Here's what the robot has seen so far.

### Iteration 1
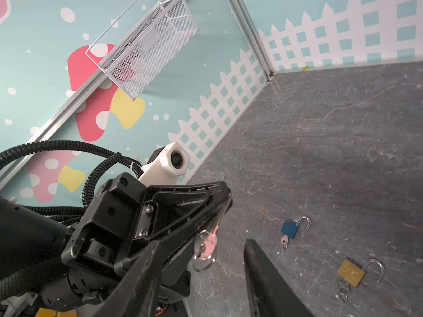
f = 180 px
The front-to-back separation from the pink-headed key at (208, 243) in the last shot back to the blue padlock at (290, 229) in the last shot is two hundred twenty-seven millimetres.

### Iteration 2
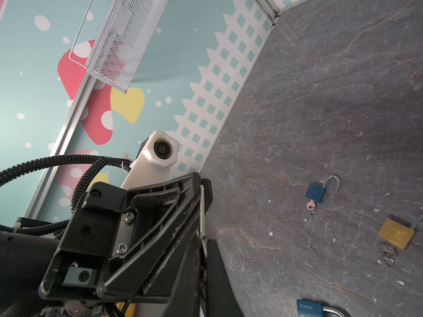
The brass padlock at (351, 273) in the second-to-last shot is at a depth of two hundred seventy-three millimetres.

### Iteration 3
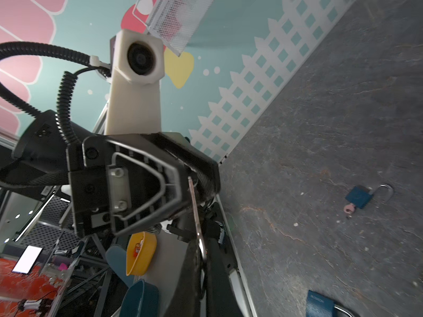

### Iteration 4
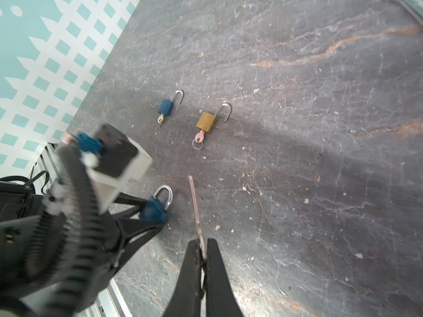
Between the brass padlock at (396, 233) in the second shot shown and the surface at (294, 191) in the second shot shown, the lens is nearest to the brass padlock at (396, 233) in the second shot shown.
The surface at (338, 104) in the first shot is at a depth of four hundred fifty-seven millimetres.
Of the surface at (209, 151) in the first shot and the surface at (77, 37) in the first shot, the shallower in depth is the surface at (77, 37) in the first shot.
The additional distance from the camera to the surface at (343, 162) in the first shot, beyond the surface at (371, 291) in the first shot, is one hundred fourteen millimetres.
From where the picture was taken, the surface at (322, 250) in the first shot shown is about three hundred sixteen millimetres away.
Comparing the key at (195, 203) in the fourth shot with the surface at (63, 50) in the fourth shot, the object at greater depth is the surface at (63, 50) in the fourth shot.
